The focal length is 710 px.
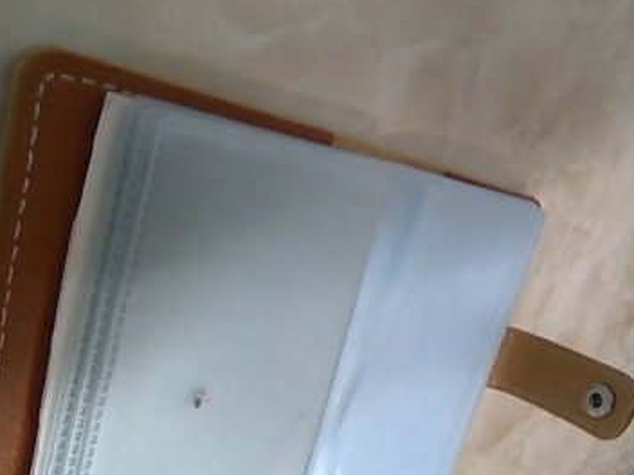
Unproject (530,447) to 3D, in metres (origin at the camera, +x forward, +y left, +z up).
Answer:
(0.295, -0.093, -0.091)

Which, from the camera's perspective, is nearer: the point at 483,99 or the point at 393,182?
the point at 393,182

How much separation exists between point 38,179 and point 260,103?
0.043 metres

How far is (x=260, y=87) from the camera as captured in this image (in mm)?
124

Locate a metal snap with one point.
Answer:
(598,400)

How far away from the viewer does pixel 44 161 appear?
9.4cm

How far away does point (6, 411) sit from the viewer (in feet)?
0.322

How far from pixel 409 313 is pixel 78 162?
93 mm

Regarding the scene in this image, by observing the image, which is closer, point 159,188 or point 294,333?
point 159,188

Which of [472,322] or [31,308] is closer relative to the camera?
[31,308]

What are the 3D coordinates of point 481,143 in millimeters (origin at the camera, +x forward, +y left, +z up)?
(183, -43, 24)

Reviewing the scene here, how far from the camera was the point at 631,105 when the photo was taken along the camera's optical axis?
0.253 m

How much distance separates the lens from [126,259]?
0.337 ft

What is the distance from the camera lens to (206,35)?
0.113 meters

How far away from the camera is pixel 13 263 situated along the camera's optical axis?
94 millimetres

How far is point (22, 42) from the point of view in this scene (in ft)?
0.307

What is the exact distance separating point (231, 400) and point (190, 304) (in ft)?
0.078

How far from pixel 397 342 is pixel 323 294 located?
0.120 ft
